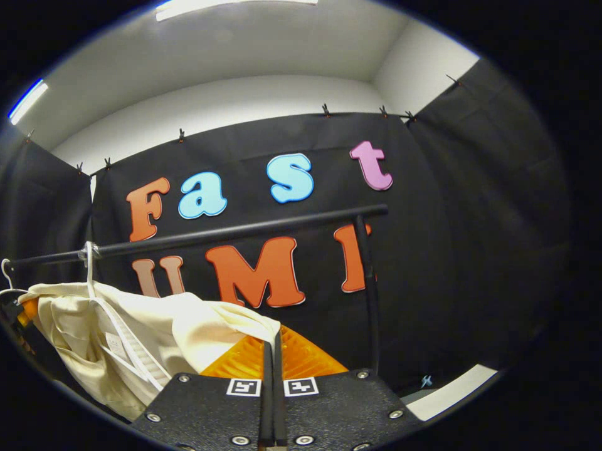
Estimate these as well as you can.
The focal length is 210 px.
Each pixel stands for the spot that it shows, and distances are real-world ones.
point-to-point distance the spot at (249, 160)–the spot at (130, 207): 711 millimetres.
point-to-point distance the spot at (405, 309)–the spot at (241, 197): 996 millimetres.
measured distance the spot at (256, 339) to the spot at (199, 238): 178 millimetres.
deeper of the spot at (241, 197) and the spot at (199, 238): The spot at (241, 197).
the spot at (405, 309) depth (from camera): 815 millimetres.
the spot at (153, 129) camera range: 1104 millimetres.
